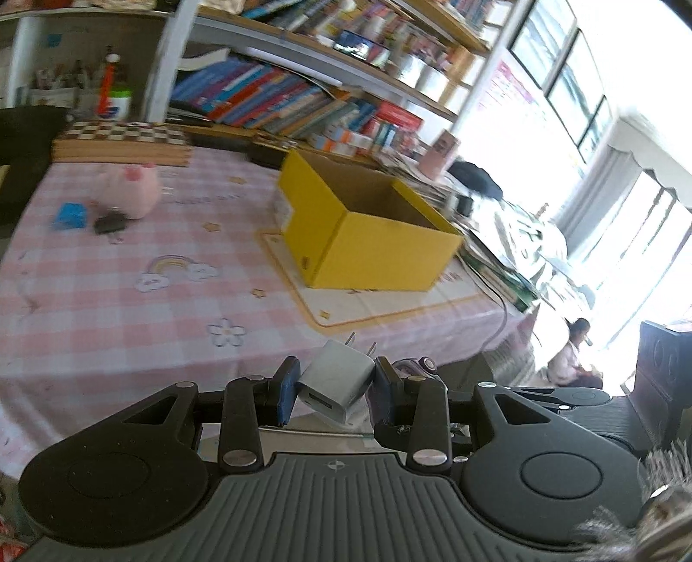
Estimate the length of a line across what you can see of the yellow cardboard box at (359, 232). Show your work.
Actual size ≈ 29.1 cm
Edges: (277, 210), (450, 258)
Size in pixels = √((450 − 277)² + (258 − 210)²) = 180 px
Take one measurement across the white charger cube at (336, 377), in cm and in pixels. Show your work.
Actual size ≈ 3.2 cm
Edges: (315, 410), (355, 349)
Size in pixels = √((355 − 315)² + (410 − 349)²) = 73 px
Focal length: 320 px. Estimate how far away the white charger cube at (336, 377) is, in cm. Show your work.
Distance from the camera = focal length × actual size ÷ size in pixels = 320 × 3.2 ÷ 73 = 14.0 cm
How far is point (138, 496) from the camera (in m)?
0.042
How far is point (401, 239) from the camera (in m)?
0.425
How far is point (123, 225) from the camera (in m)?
0.349
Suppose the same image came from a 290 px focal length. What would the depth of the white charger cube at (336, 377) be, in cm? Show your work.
Distance from the camera = focal length × actual size ÷ size in pixels = 290 × 3.2 ÷ 73 = 12.7 cm
